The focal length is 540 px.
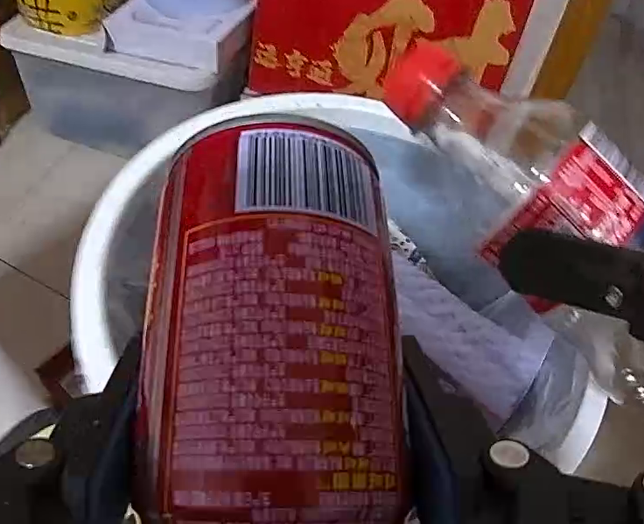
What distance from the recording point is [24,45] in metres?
0.756

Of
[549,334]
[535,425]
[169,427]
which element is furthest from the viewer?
[549,334]

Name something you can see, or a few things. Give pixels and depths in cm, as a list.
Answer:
- white bin [103, 257]: 20.6 cm
- red can [269, 336]: 8.8 cm

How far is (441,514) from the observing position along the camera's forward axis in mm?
82

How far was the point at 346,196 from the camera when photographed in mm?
106

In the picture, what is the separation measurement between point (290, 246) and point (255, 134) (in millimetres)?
28

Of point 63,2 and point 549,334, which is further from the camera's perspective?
point 63,2

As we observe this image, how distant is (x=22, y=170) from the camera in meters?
0.886

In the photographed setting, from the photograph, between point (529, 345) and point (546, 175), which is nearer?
point (546, 175)

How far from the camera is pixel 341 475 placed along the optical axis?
0.079m

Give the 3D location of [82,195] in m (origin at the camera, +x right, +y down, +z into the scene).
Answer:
(-0.422, -0.112, 0.881)

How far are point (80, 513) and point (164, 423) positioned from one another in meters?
0.021

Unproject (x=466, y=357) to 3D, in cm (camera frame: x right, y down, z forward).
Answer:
(7.3, 4.8, 26.0)

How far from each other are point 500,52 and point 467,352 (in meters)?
0.578

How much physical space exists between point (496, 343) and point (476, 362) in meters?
0.014

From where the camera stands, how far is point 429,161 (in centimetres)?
30.6

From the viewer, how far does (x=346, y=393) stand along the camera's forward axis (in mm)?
87

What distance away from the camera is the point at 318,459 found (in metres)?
0.079
